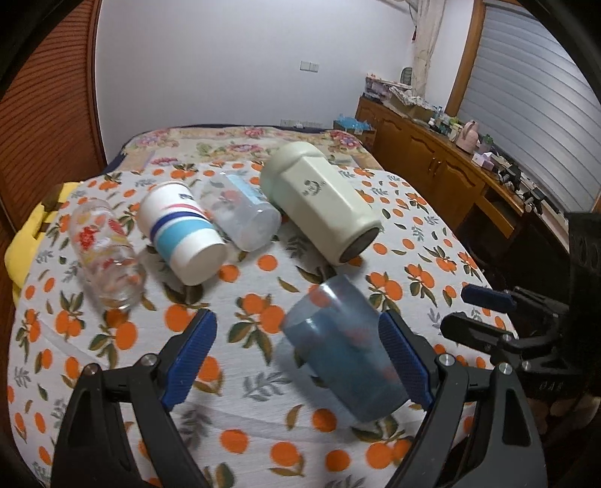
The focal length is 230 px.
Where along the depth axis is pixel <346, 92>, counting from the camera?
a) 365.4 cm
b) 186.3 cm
b

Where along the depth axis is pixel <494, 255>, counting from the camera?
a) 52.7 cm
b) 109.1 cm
b

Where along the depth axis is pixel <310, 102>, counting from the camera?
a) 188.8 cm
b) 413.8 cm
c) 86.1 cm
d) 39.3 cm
a

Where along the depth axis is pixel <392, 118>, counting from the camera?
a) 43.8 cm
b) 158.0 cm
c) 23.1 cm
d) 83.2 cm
b

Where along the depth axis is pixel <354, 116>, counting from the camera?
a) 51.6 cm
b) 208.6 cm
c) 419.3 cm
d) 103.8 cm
b

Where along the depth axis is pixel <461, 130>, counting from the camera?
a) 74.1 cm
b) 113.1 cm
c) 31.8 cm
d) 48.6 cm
b

